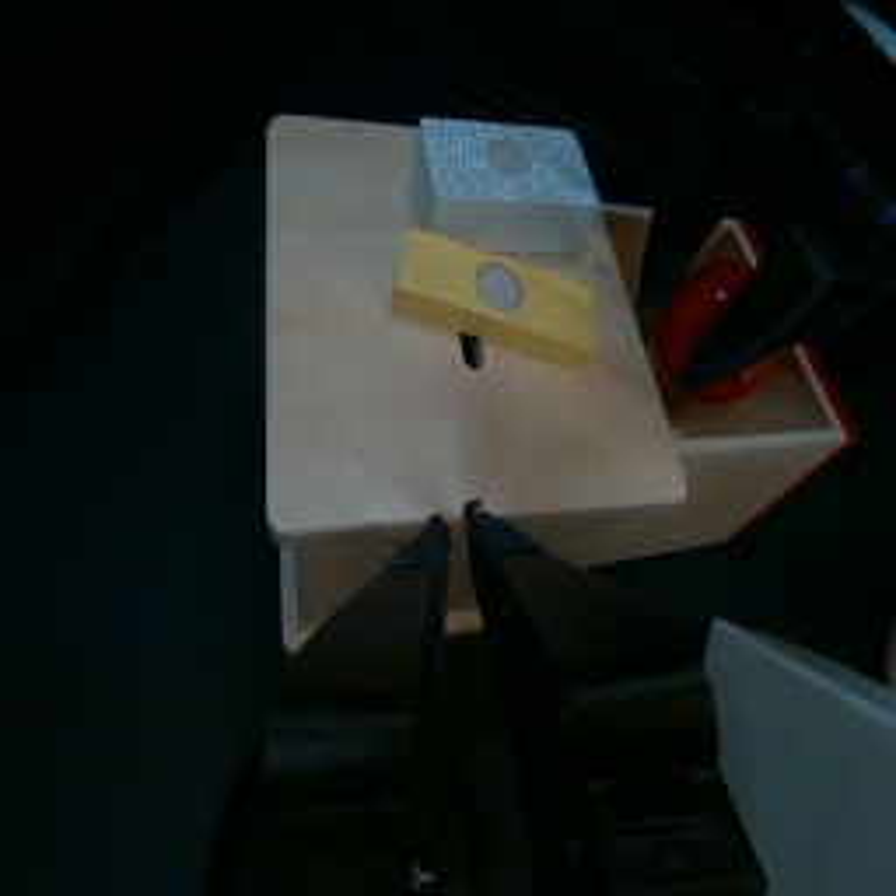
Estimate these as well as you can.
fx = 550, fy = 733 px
In real life, the yellow block near x=449, y=285 is about 7.2 centimetres long.
The Euclidean distance from the yellow block near x=449, y=285 to the white block near x=495, y=187 measures 3.6 centimetres.
The camera sees the yellow block near x=449, y=285 at a depth of 19.6 centimetres.
